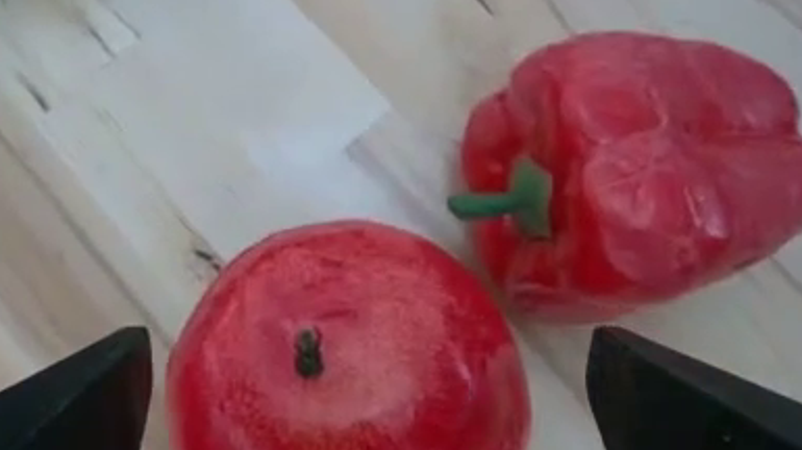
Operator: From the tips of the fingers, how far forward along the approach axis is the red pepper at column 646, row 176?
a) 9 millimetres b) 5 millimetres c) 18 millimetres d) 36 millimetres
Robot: d) 36 millimetres
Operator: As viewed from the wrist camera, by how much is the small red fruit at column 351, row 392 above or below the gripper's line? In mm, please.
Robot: 10 millimetres down.
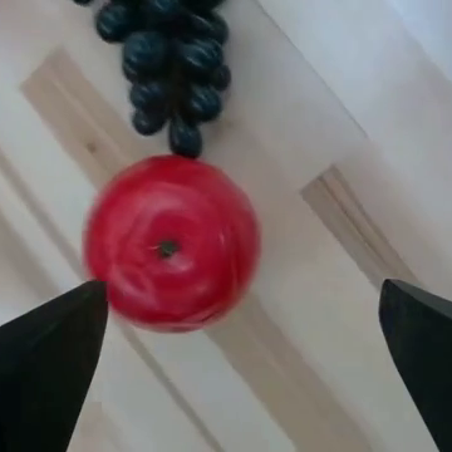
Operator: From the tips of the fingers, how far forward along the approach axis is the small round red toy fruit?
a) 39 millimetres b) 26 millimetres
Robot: a) 39 millimetres
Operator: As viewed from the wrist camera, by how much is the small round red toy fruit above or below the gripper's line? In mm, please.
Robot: 3 millimetres up.
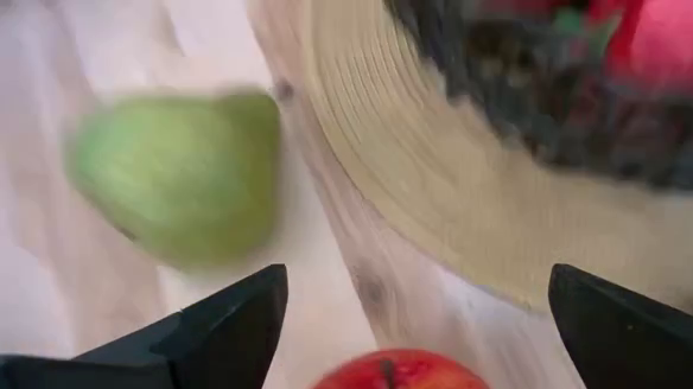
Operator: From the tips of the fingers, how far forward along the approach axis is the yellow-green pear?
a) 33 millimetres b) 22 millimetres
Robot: a) 33 millimetres
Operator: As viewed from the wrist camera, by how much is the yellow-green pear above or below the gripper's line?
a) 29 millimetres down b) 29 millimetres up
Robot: b) 29 millimetres up
